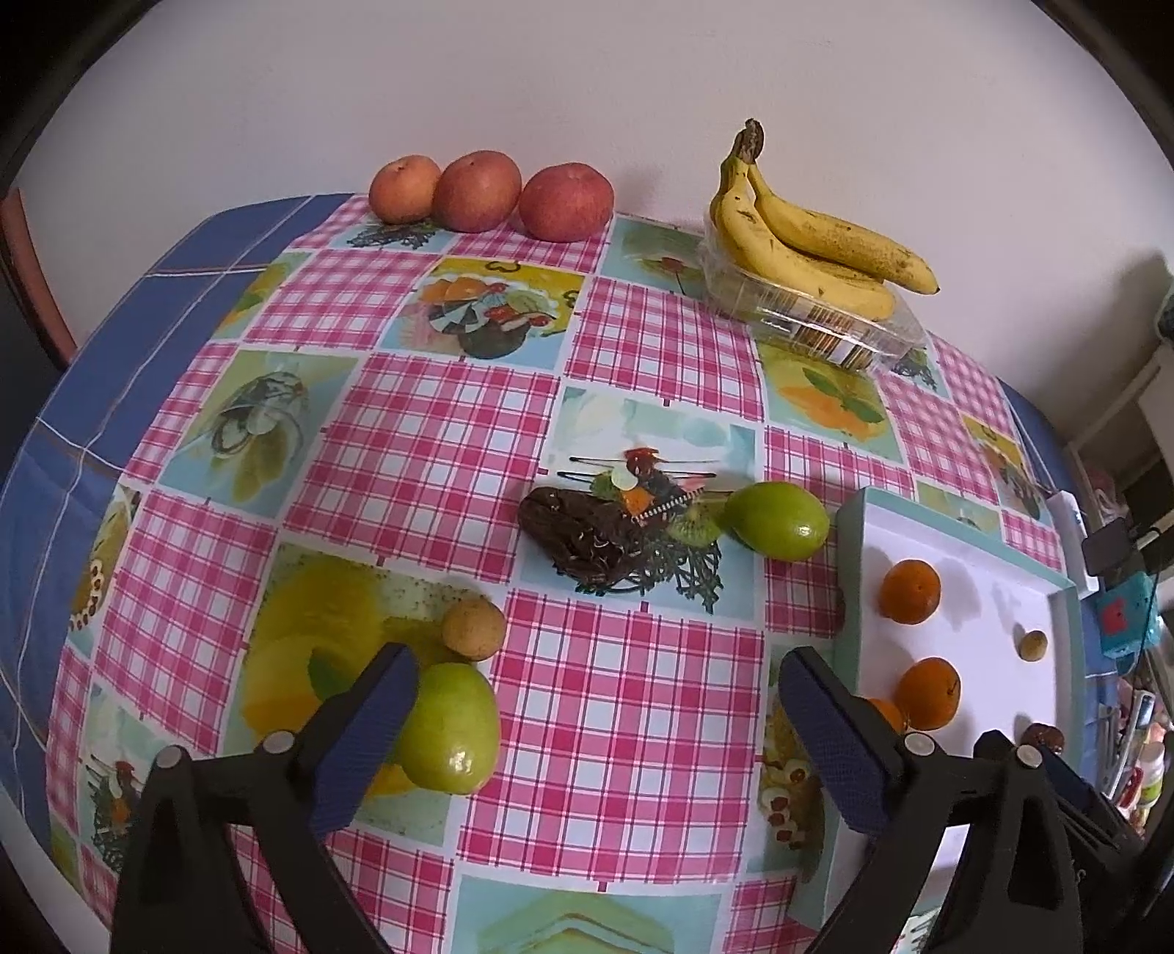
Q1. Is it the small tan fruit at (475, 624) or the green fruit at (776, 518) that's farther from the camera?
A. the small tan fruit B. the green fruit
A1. B

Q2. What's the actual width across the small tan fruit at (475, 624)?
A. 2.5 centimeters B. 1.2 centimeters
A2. A

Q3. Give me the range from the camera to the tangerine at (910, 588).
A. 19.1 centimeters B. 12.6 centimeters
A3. A

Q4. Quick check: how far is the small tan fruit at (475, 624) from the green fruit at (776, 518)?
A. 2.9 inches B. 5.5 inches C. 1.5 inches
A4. B

